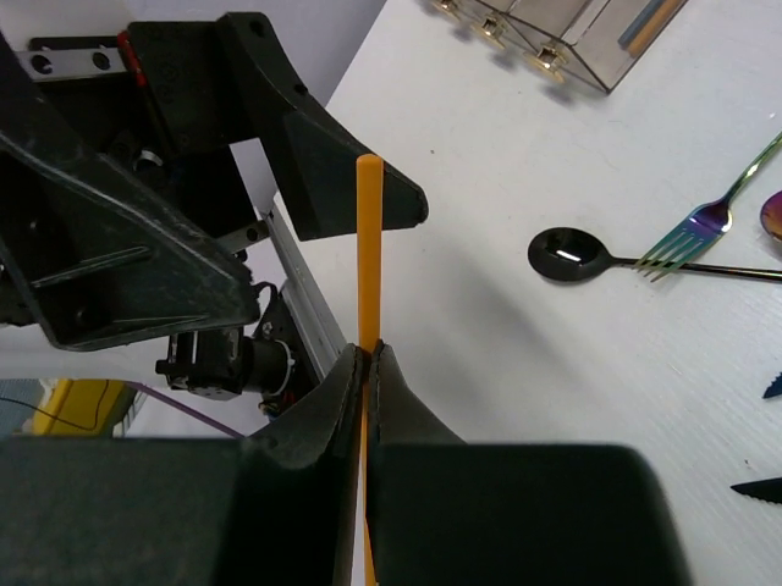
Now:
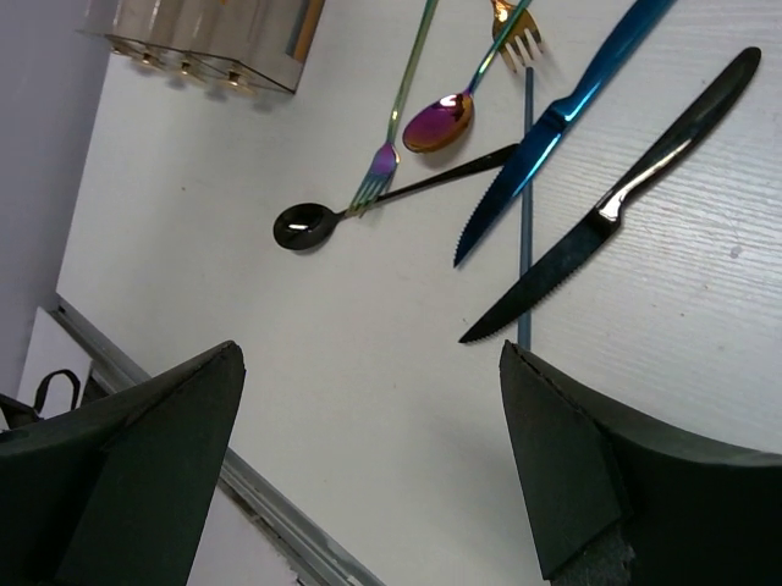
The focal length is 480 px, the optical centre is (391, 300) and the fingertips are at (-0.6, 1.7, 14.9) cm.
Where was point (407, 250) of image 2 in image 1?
[696, 342]
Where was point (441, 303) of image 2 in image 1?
[721, 426]
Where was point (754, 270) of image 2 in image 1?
out of view
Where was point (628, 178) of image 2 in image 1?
out of view
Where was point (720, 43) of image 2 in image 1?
out of view
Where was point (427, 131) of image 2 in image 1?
out of view
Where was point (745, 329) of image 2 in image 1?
out of view
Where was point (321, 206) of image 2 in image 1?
[598, 242]
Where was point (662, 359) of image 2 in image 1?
out of view
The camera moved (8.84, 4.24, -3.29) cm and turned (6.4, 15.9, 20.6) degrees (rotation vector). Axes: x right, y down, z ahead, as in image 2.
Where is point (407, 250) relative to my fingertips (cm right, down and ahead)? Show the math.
Match in image 1: (696, 342)
Lens distortion: small
Corrected for the turn = (696, 342) rotated by (-6.4, -15.9, -20.6) degrees = (541, 312)
Shift in x = 541 - 407 = 134 px
Pixels from centre = 541 - 391 = 150 px
Depth = (focal length * move right - pixels from centre * move ahead) / shift = (480 * 8.84 - 150 * (-3.29)) / 134 = (4243.2 - (-493.5)) / 134 = 4736.7 / 134 = 35.3 cm
Right of the camera = (x - centre x) * depth / focal length = (407 - 391) * 35.3 / 480 = 1.2 cm
Down from the camera = (y - centre y) * depth / focal length = (250 - 300) * 35.3 / 480 = -3.7 cm
From the fingertips = (right, down, depth) - fingertips = (1.2, -3.7, 35.3) - (-0.6, 1.7, 14.9) = (1.8, -5.4, 20.4) cm
Between the fingers? no
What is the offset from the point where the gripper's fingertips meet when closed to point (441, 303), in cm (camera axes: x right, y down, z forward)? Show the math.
Match in image 1: (721, 426)
Lens distortion: small
Corrected for the turn = (721, 426) rotated by (-6.4, -15.9, -20.6) degrees = (587, 373)
Shift in x = 587 - 441 = 146 px
Pixels from centre = 587 - 391 = 196 px
Depth = (focal length * move right - pixels from centre * move ahead) / shift = (480 * 8.84 - 196 * (-3.29)) / 146 = (4243.2 - (-644.84)) / 146 = 4888.04 / 146 = 33.5 cm
Right of the camera = (x - centre x) * depth / focal length = (441 - 391) * 33.5 / 480 = 3.5 cm
Down from the camera = (y - centre y) * depth / focal length = (303 - 300) * 33.5 / 480 = 0.2 cm
From the fingertips = (right, down, depth) - fingertips = (3.5, 0.2, 33.5) - (-0.6, 1.7, 14.9) = (4.1, -1.5, 18.6) cm
Between the fingers? no
